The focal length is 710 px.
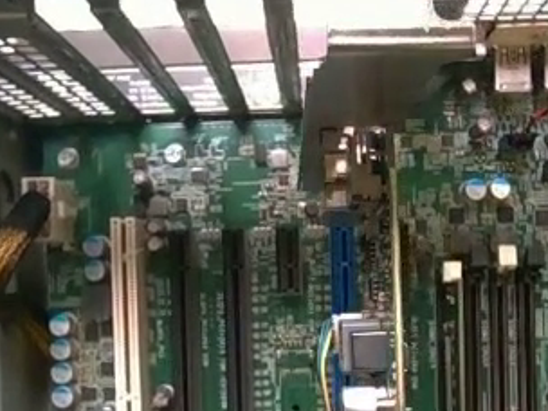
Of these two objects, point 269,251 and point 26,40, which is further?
point 269,251

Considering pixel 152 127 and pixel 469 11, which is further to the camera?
pixel 152 127

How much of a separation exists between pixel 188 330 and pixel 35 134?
0.097 metres

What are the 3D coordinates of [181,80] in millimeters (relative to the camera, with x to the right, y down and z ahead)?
(-30, -40, 239)

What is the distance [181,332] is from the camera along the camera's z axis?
27.1 centimetres

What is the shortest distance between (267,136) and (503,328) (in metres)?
0.117

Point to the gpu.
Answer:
[395,309]

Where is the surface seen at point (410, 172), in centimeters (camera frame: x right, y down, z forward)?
(5.3, -1.2, 27.6)

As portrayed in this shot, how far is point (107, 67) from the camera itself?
0.222 m

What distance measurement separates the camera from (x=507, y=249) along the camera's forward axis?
0.828 ft

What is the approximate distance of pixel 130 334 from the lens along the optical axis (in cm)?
26.4

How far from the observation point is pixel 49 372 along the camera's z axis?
28.1 centimetres

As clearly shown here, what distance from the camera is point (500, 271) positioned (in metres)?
0.258

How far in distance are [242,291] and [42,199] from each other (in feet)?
0.262

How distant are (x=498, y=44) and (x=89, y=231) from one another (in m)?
0.168

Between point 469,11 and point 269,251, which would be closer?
point 469,11

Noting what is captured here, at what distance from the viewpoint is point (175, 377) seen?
271mm

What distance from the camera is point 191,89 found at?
0.249 metres
